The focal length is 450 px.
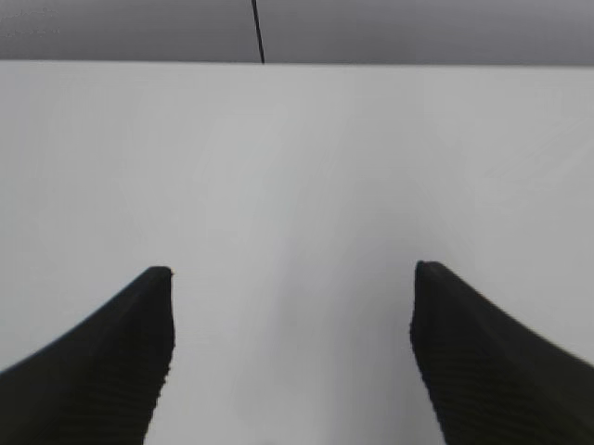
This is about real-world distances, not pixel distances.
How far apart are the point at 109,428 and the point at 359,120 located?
0.990 feet

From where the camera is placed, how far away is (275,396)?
0.894ft

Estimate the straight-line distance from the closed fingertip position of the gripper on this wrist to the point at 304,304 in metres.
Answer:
0.178

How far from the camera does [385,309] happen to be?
0.290m

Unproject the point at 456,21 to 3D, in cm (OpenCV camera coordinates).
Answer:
(16.0, -18.8, 46.9)

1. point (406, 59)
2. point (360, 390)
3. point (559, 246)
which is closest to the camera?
point (360, 390)

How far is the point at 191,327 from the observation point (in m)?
0.293

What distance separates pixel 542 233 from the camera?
12.01 inches

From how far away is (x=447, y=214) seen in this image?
315mm

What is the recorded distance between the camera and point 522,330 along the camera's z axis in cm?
8.6

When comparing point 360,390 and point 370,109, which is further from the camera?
point 370,109

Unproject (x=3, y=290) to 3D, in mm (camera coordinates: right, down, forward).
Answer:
(-201, 58, 312)

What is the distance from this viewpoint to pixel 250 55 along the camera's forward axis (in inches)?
20.09

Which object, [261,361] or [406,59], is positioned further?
[406,59]

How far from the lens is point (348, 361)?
0.279 meters

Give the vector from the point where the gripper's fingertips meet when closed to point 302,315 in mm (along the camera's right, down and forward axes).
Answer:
(3, 45, 171)

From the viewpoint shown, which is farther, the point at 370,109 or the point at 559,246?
the point at 370,109

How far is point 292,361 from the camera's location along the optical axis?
281mm

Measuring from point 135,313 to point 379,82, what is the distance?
315 millimetres

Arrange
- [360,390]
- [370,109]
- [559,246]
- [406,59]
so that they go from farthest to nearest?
[406,59] > [370,109] > [559,246] > [360,390]

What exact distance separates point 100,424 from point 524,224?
0.296m

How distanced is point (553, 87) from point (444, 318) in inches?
12.78

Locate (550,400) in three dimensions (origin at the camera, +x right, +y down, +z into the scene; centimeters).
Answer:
(3.5, 2.7, 6.4)

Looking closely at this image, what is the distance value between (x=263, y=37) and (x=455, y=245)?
31.2 centimetres

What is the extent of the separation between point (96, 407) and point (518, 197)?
12.04 inches

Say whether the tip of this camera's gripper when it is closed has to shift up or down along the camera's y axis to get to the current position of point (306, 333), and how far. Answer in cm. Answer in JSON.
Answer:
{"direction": "down", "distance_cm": 5.5}

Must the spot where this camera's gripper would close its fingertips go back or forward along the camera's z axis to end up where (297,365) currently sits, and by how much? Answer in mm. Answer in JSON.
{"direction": "forward", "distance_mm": 158}
